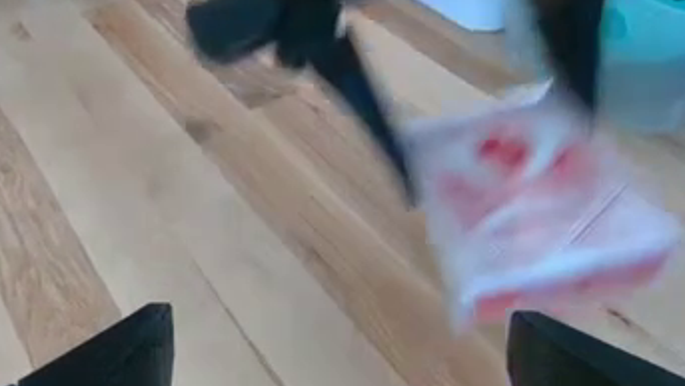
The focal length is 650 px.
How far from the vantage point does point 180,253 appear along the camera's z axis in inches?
12.86

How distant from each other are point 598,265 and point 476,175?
5.3cm

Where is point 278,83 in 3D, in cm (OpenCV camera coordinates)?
(-4.4, -7.3, 43.6)

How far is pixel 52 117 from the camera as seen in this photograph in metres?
0.407

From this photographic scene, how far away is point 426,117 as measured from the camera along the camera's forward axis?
16.23 inches

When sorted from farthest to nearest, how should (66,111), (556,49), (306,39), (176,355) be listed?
(66,111), (176,355), (556,49), (306,39)

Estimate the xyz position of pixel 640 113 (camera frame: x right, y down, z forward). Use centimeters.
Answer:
(17.1, -4.6, 39.6)

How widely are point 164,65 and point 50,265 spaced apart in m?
0.184

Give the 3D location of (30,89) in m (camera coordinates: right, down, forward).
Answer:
(-0.213, -0.071, 0.429)

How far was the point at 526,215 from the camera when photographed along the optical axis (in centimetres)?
22.0

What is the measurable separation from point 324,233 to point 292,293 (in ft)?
0.139

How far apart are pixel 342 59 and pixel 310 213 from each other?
0.437 ft

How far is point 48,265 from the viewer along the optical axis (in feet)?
1.045

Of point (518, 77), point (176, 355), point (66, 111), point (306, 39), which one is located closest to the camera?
point (306, 39)

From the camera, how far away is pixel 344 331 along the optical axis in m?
0.295

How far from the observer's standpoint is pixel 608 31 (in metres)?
0.381

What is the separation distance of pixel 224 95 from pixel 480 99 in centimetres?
16.4

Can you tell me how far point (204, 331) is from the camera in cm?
29.3

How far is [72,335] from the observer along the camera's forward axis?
0.948ft

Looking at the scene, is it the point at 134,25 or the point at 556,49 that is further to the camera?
the point at 134,25

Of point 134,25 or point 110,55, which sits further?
point 134,25

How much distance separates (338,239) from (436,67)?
0.170m
